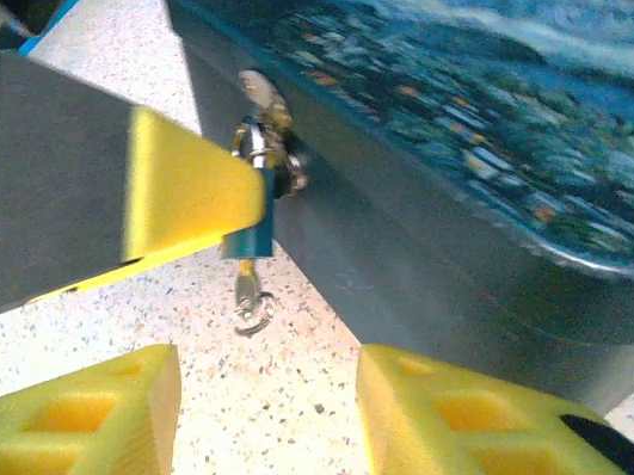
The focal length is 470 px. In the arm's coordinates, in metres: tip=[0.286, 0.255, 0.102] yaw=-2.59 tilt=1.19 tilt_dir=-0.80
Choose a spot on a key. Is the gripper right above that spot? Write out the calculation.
Key: at (250, 290)
Going straight down, the gripper lands at: (400, 450)
Offset right in the picture ≈ -0.015 m
Offset up in the picture ≈ 0.028 m
Picture right, in the arm's axes = (cos(yaw), sin(yaw)) = (cos(-2.59), sin(-2.59)) = (-0.852, -0.524)
Picture up, in the arm's axes = (-sin(yaw), cos(yaw)) = (0.524, -0.852)
Move = offset right × picture right + offset up × picture up = -0.015 × (-0.852, -0.524) + 0.028 × (0.524, -0.852) = (0.027, -0.016) m
New position = tip + move = (0.286, 0.255) + (0.027, -0.016) = (0.313, 0.239) m
Distance to move = √(0.027² + (-0.016)²) = 0.031 m
Lined up (within 0.02 m)? 0.031 ≥ 0.02, so no
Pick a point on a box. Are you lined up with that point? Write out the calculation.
Box: at (438, 82)
Going straight down, the gripper lands at: (400, 450)
Offset right in the picture ≈ 0.047 m
Offset up in the picture ≈ 0.056 m
Picture right, in the arm's axes = (cos(yaw), sin(yaw)) = (cos(-2.59), sin(-2.59)) = (-0.852, -0.524)
Picture up, in the arm's axes = (-sin(yaw), cos(yaw)) = (0.524, -0.852)
Move = offset right × picture right + offset up × picture up = 0.047 × (-0.852, -0.524) + 0.056 × (0.524, -0.852) = (-0.011, -0.072) m
New position = tip + move = (0.286, 0.255) + (-0.011, -0.072) = (0.275, 0.183) m
Distance to move = √((-0.011)² + (-0.072)²) = 0.073 m
Lined up (within 0.02 m)? 0.073 ≥ 0.02, so no
